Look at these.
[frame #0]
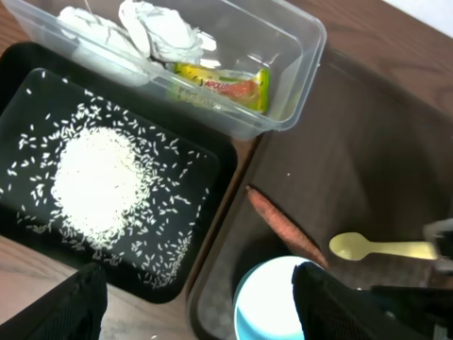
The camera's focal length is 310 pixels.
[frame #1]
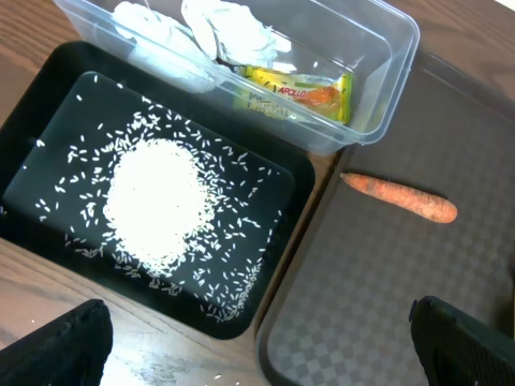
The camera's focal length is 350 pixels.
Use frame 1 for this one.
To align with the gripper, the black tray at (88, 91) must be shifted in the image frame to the right.
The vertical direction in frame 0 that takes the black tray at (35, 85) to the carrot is down.
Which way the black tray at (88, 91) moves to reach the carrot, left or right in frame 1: right.
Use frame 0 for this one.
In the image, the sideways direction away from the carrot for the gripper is left.
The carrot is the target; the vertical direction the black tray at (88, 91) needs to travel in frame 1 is down.
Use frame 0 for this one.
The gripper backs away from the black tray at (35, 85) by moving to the right.
